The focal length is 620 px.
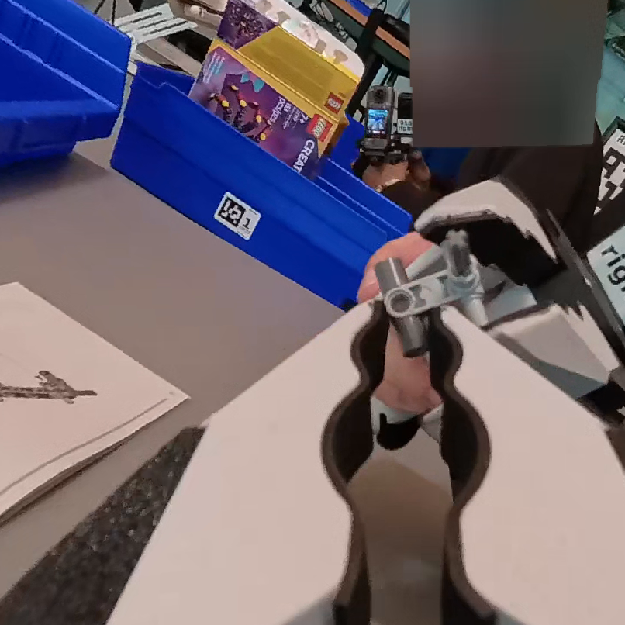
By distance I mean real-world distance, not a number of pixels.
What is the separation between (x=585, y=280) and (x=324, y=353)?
0.508ft

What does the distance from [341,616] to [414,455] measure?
35.1 centimetres

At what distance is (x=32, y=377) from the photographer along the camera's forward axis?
28.8 centimetres

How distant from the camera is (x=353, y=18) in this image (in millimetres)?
2660

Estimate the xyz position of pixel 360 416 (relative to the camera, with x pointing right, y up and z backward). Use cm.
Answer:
(0.9, -1.8, -10.1)

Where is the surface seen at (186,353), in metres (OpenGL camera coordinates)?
(-0.068, -0.027, -0.373)

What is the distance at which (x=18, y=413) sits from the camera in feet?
0.86

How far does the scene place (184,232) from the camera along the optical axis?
54.3cm

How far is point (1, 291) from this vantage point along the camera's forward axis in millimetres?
339

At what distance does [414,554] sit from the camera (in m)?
0.31

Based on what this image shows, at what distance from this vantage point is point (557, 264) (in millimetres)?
231

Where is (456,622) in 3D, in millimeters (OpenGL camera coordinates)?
(17, -37, -69)

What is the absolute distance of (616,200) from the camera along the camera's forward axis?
1649 mm

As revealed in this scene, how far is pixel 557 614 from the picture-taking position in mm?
62
